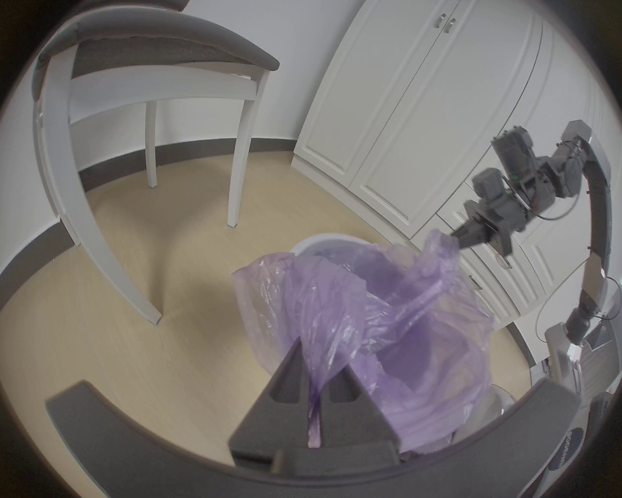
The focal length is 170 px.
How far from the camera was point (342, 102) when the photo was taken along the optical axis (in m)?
0.616

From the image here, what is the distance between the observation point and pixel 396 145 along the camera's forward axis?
1.946 feet

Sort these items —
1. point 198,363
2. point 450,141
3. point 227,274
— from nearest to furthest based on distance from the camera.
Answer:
point 198,363
point 227,274
point 450,141

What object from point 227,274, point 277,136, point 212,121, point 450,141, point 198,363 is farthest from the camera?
point 277,136

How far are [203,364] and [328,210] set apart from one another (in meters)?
0.729

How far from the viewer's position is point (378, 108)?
554 millimetres

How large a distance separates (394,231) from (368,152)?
39.9 centimetres

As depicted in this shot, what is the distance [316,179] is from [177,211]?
27.88 inches

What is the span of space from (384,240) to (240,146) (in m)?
0.747

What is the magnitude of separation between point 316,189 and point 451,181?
64.8cm

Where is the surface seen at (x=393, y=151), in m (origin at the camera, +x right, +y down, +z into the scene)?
(0.357, -0.416, 0.611)

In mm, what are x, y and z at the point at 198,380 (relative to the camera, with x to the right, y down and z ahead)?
(-205, 241, 221)

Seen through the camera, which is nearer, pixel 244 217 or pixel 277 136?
pixel 244 217

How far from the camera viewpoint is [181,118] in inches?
18.44

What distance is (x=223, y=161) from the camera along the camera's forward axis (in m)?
0.726

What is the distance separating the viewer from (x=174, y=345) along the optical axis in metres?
0.241

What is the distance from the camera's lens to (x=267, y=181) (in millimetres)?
746

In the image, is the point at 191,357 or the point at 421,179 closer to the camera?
the point at 191,357

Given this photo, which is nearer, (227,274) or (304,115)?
(227,274)

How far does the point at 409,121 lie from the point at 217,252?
844 mm

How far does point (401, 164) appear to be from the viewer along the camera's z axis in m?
0.620

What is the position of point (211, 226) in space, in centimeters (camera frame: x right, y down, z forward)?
(-29.9, -6.8, 45.7)

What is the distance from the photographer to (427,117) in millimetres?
468
